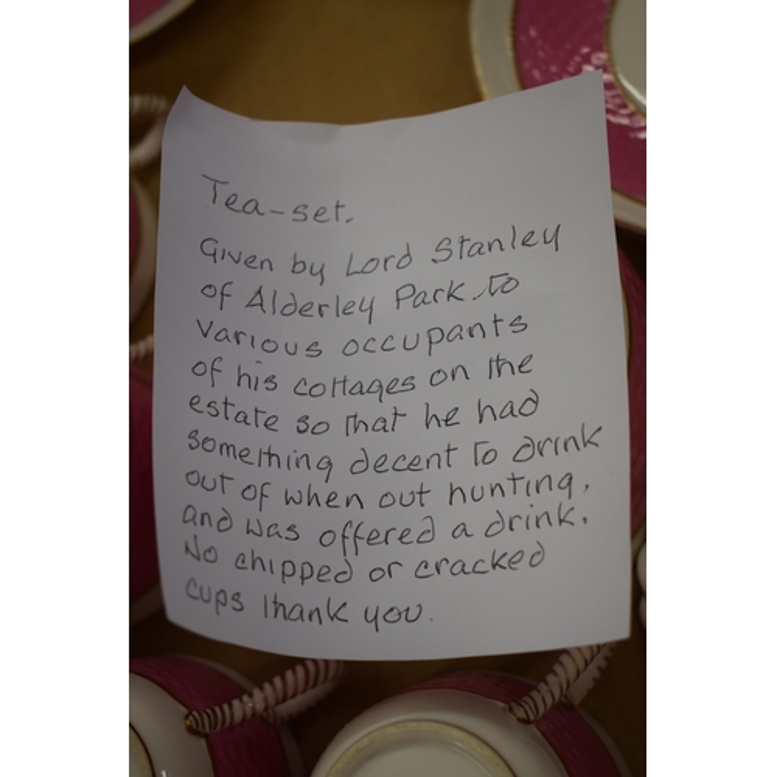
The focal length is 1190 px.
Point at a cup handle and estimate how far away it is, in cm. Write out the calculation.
Location: (271, 698)
Endpoints: (187, 729), (342, 670)
Apparent span = sqrt((342 - 187)^2 + (729 - 670)^2) = 166 px
Real span: about 5.4 cm
Depth = focal length * real span / apparent span = 1190 * 5.4 / 166 = 38.7 cm
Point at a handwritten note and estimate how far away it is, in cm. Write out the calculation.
Location: (392, 381)
Endpoints: (387, 125), (397, 656)
Apparent span = sqrt((397 - 387)^2 + (656 - 125)^2) = 531 px
Real span: about 16.4 cm
Depth = focal length * real span / apparent span = 1190 * 16.4 / 531 = 36.8 cm
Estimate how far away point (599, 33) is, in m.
0.376
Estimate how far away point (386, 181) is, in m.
0.374
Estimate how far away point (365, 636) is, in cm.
36.3
